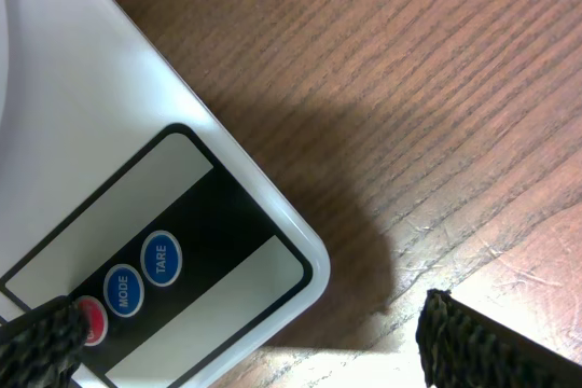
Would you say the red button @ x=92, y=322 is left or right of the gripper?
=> left
